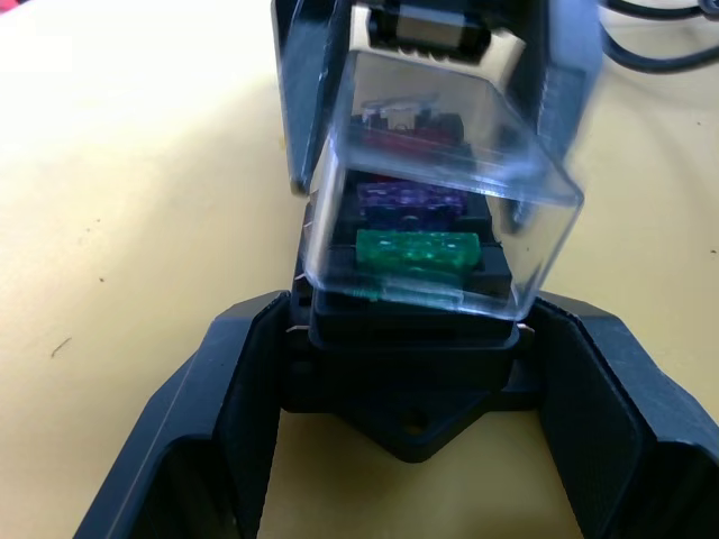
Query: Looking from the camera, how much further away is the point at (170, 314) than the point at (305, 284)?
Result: 0.021 m
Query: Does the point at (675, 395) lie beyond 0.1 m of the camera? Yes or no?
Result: no
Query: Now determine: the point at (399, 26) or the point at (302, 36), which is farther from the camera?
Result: the point at (399, 26)
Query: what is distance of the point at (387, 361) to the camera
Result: 0.079 m
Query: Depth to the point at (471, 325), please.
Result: 0.078 m
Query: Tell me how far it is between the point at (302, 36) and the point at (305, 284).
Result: 0.051 m
